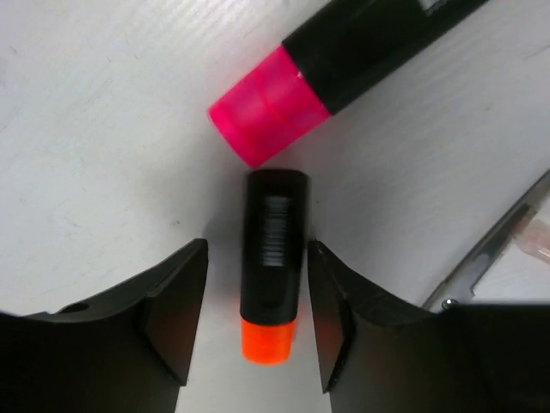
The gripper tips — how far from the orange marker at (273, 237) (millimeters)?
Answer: Estimated at 17 millimeters.
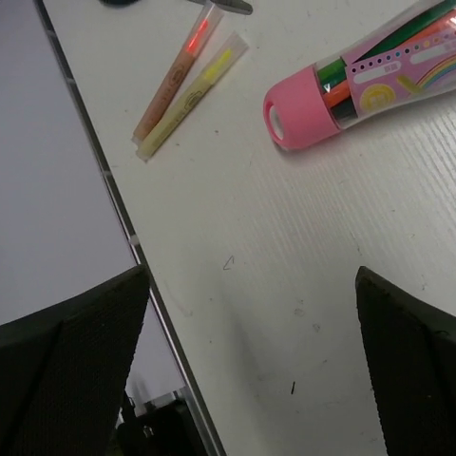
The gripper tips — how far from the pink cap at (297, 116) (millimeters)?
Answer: Estimated at 108 millimeters.
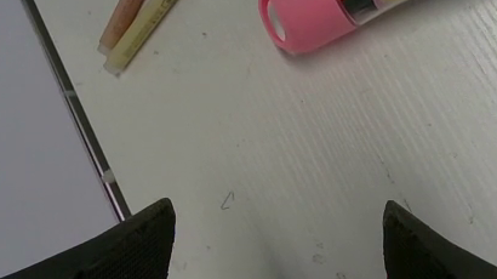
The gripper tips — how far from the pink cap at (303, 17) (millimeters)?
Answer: Estimated at 104 millimeters.
